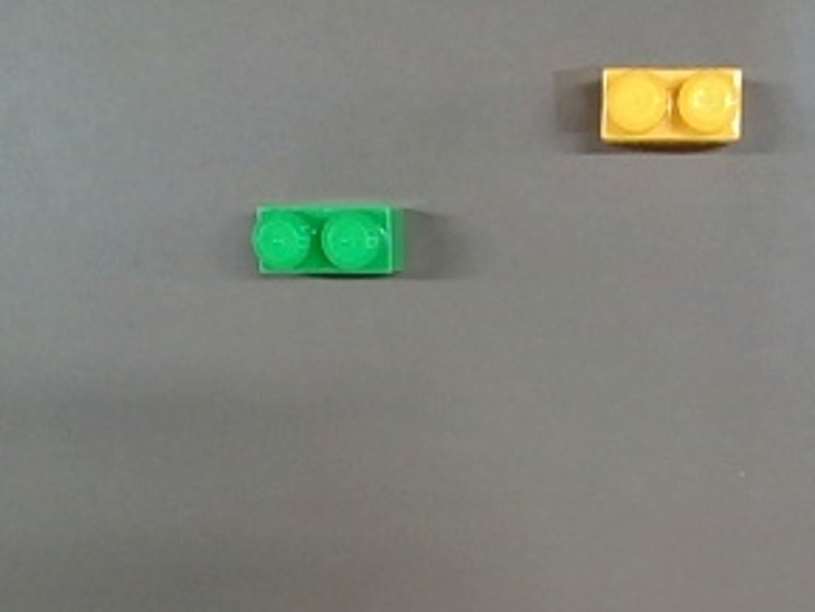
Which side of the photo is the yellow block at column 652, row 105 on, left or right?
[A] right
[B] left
A
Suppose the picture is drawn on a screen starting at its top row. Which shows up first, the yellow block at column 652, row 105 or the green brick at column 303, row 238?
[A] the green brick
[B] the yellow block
B
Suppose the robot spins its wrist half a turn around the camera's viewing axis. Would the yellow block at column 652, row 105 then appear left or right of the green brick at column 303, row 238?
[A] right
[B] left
B
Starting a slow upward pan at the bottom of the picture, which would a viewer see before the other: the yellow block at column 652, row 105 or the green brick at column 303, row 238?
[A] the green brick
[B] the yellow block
A
